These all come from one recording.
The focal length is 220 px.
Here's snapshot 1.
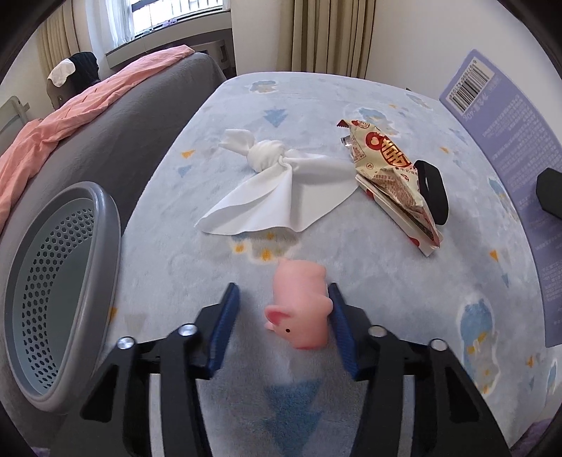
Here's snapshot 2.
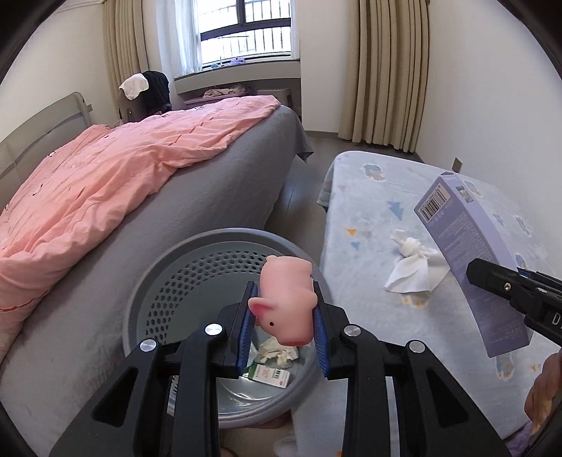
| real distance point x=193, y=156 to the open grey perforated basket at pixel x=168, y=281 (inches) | 11.2 |
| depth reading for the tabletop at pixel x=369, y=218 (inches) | 13.8 |
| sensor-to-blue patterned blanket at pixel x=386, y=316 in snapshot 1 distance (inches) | 4.6 |
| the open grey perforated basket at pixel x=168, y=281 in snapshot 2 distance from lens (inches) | 11.8 |
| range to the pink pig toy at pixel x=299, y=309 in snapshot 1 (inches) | 3.6 |
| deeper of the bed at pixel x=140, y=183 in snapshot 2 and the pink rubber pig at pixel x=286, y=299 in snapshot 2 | bed |
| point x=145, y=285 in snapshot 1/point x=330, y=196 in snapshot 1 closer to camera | point x=145, y=285 in snapshot 1 |
